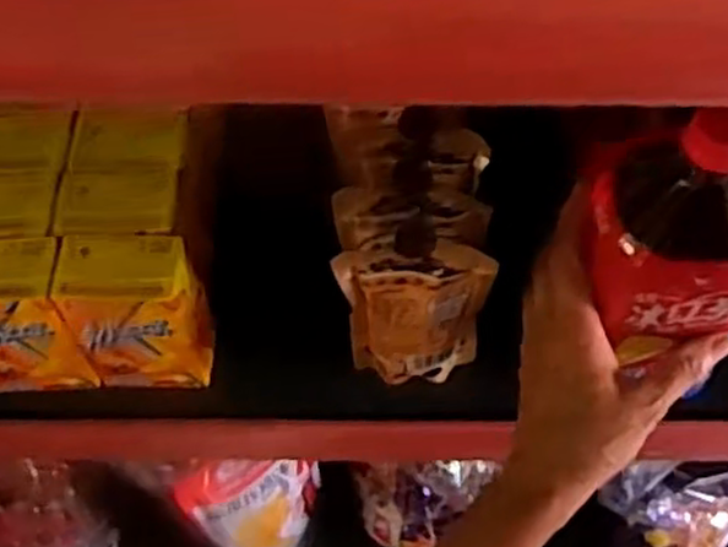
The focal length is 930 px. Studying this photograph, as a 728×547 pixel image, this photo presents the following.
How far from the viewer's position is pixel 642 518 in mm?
792

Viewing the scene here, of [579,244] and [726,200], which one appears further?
[579,244]

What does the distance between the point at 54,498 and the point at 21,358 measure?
0.309 m

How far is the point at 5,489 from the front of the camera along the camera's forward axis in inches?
30.96

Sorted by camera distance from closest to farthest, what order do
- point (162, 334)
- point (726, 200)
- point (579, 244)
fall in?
1. point (726, 200)
2. point (579, 244)
3. point (162, 334)

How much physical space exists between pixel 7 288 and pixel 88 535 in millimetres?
457

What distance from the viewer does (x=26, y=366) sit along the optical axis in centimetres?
56.0

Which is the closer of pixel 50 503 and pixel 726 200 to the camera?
pixel 726 200

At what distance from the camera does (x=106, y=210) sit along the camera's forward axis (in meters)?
0.527

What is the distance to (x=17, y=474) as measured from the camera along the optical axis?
784 mm

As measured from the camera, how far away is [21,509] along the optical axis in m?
0.806

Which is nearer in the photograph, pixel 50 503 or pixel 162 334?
pixel 162 334

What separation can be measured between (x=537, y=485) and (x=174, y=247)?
22.7cm

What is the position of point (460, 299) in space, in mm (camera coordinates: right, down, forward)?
(52, 14, 503)

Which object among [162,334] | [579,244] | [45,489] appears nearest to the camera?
[579,244]

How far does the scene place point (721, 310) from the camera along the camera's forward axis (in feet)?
1.495

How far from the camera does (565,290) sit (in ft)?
1.554

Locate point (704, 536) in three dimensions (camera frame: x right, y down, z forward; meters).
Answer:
(0.293, 0.227, 0.787)

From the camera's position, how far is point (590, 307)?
1.541 feet

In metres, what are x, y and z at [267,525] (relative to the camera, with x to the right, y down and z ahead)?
(-0.084, 0.222, 0.819)

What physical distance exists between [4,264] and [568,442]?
1.028ft

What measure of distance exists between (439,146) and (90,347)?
22.9cm

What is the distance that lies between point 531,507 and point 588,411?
5.5 centimetres
